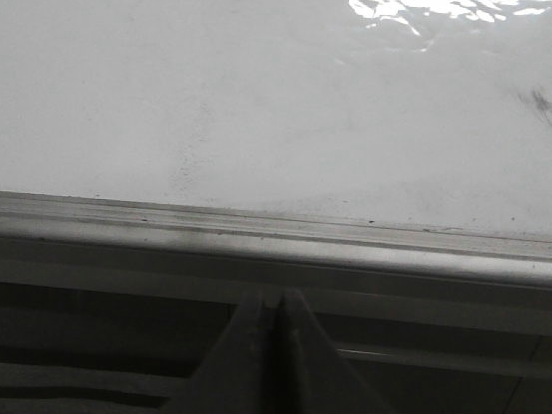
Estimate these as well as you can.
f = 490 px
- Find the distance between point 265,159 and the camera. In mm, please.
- I'd estimate 222mm.
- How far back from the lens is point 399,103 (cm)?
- Somewhere near 21.6cm.
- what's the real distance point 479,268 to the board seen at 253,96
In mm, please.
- Somewhere around 123mm.
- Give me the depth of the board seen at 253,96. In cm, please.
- Its depth is about 22.3cm.
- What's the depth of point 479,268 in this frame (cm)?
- It's 20.3cm away.
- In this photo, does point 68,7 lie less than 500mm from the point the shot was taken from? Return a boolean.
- True
